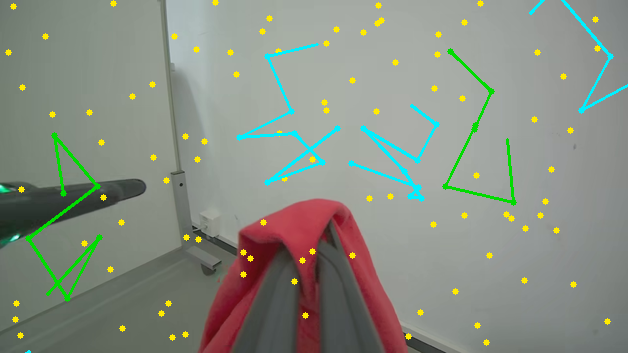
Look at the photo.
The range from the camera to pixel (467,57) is 43.5 centimeters.
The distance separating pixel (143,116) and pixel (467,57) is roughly 86.1 centimeters.
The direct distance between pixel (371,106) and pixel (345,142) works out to 10.9 centimeters.
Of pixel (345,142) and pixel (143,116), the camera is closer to pixel (345,142).
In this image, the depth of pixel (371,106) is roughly 56.0 centimeters.
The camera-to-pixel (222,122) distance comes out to 85.5 centimeters.
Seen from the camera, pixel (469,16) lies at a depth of 41.4 centimeters.
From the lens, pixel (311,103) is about 64.3 centimeters away.
